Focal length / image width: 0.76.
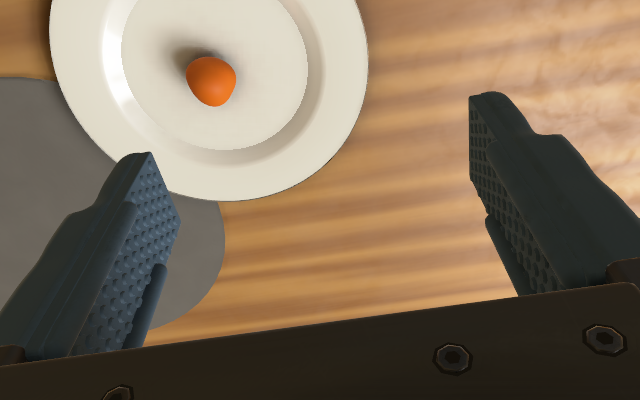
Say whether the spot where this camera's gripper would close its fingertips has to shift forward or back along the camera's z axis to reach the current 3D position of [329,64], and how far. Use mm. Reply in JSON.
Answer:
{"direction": "forward", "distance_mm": 261}

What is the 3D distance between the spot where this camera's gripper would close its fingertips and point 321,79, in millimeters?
285

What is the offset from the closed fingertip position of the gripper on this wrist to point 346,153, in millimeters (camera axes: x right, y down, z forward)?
(28, -34, 328)

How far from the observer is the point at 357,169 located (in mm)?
492

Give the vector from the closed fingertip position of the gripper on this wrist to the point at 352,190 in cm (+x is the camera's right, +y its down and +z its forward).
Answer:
(3.5, 0.2, 35.3)

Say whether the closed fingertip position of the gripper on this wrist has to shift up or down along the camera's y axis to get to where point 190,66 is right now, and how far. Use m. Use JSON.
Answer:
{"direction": "up", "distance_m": 0.096}

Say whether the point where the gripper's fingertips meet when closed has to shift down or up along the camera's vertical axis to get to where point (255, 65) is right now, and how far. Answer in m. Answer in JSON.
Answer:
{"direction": "up", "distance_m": 0.104}

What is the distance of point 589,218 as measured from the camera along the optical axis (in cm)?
8.9

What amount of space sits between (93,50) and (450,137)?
325 millimetres

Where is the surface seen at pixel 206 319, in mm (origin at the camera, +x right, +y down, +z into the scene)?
(-140, 148, 609)

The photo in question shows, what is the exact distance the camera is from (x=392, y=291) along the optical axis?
0.592m

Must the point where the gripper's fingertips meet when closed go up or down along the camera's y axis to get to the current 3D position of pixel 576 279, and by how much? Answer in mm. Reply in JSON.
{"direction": "down", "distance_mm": 24}

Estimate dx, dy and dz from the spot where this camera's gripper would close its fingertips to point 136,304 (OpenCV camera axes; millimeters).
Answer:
(-45, 38, -28)

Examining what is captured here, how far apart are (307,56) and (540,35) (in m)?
0.200

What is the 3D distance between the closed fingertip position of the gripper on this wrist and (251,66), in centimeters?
29.5

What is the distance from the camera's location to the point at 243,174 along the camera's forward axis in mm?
472

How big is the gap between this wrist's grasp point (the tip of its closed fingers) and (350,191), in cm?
35.5

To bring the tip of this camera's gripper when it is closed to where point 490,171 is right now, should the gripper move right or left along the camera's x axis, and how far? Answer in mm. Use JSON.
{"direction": "right", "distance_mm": 47}

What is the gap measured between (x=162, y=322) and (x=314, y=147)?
313mm

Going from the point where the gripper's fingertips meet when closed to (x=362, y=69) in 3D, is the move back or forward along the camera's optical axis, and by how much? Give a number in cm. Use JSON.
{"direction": "forward", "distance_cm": 26.2}
